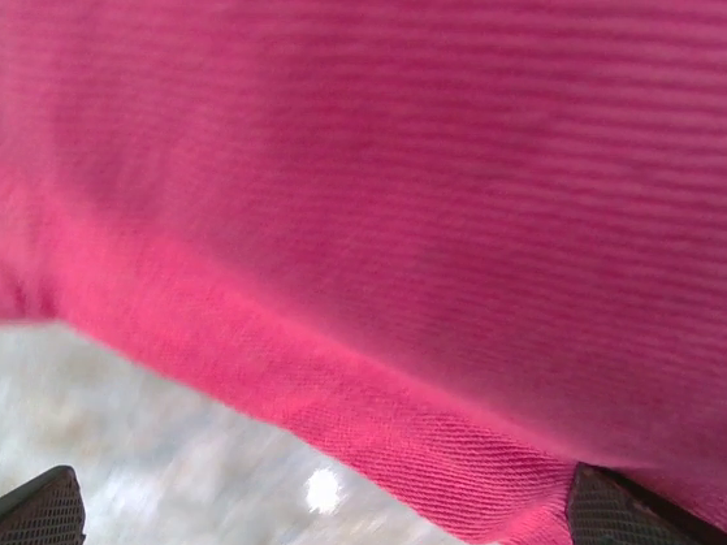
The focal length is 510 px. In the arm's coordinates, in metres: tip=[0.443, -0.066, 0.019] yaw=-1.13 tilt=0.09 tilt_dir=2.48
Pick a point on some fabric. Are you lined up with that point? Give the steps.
Fabric: pixel (427, 233)
Where the gripper would land: (329, 447)
Gap right in the image: about 0.015 m
Gap up in the image: about 0.050 m
Image right, in the arm's axes = (cos(yaw), sin(yaw)) = (cos(-1.13), sin(-1.13)) = (0.427, -0.904)
Image up, in the arm's axes = (-sin(yaw), cos(yaw)) = (0.904, 0.427)
Move = gap right * image right + gap up * image up = 0.015 * (0.427, -0.904) + 0.050 * (0.904, 0.427) = (0.052, 0.008) m
Goal = tip + move = (0.443, -0.066) + (0.052, 0.008) = (0.495, -0.058) m
Length of the move = sqrt(0.052^2 + 0.008^2) = 0.053 m
Lined up (within 0.02 m)? 0.053 >= 0.02, so no
